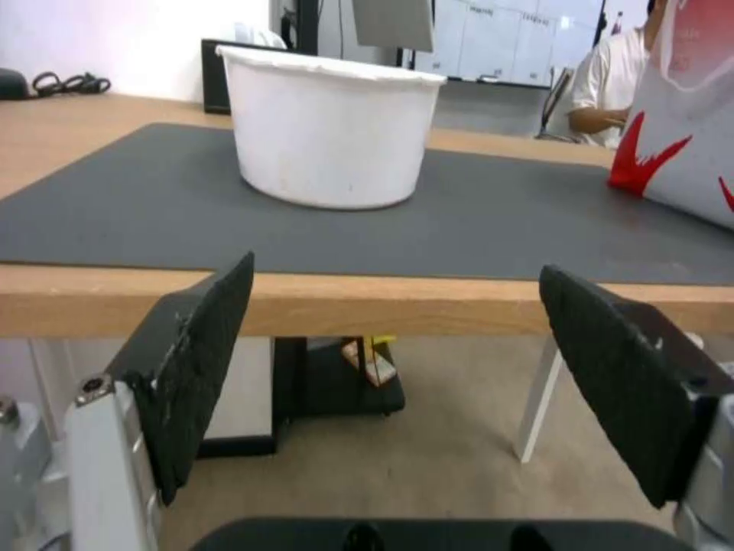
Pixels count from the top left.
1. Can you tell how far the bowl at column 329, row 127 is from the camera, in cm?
31.1 cm, roughly.
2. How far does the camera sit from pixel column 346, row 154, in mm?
326 mm or so.
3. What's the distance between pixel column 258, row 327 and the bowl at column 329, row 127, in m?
Roughly 0.141 m in a straight line.
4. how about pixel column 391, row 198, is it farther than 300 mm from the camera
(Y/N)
Y.
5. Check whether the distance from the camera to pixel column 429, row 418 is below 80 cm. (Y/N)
N.
